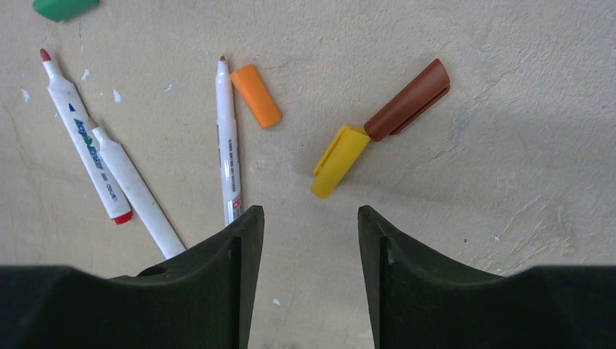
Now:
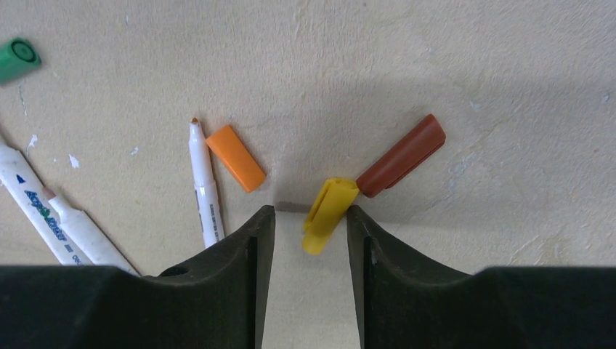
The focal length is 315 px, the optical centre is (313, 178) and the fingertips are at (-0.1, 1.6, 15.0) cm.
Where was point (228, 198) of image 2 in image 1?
[246, 138]
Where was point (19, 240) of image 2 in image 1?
[64, 169]
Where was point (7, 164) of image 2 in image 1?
[63, 93]
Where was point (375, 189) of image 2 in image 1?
[380, 132]
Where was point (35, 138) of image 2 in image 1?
[87, 72]
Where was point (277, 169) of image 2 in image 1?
[293, 111]
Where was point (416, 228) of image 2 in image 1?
[419, 180]
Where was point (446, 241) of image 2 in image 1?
[448, 195]
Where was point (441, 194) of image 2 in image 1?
[445, 145]
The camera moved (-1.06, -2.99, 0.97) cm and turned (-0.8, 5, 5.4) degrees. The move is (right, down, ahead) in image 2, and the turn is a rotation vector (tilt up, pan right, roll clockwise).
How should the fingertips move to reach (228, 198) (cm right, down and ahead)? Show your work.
In image 1: (246, 138)
Lens distortion: small
Corrected for the turn = (246, 138) rotated by (0.8, -5, -5.4) degrees = (213, 141)
Disparity in y = 141 − 198 = -57 px
Pixels from centre = 141 − 178 = -37 px
Depth = (focal length × move down − pixels from centre × move ahead) / disparity = (315 × (-2.99) − (-37) × 0.97) / (-57) = (-941.85 − (-35.89)) / (-57) = -905.96 / (-57) = 15.9 cm
Right of the camera = (x − centre x) × depth / focal length = (228 − 313) × 15.9 / 315 = -4.3 cm
Down from the camera = (y − centre y) × depth / focal length = (198 − 178) × 15.9 / 315 = 1.0 cm
From the fingertips = (right, down, depth) − fingertips = (-4.3, 1.0, 15.9) − (-0.1, 1.6, 15.0) = (-4.2, -0.6, 0.9) cm
Between the fingers? maybe
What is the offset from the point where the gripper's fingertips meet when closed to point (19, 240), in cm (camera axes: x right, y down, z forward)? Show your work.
In image 1: (64, 169)
Lens distortion: small
Corrected for the turn = (64, 169) rotated by (0.8, -5, -5.4) degrees = (16, 190)
Disparity in y = 190 − 240 = -50 px
Pixels from centre = 190 − 178 = 12 px
Depth = (focal length × move down − pixels from centre × move ahead) / disparity = (315 × (-2.99) − 12 × 0.97) / (-50) = (-941.85 − 11.64) / (-50) = -953.49 / (-50) = 19.1 cm
Right of the camera ≈ -18.2 cm
Down from the camera ≈ 3.8 cm
From the fingertips = (right, down, depth) − fingertips = (-18.2, 3.8, 19.1) − (-0.1, 1.6, 15.0) = (-18.1, 2.2, 4.1) cm
Between the fingers? no
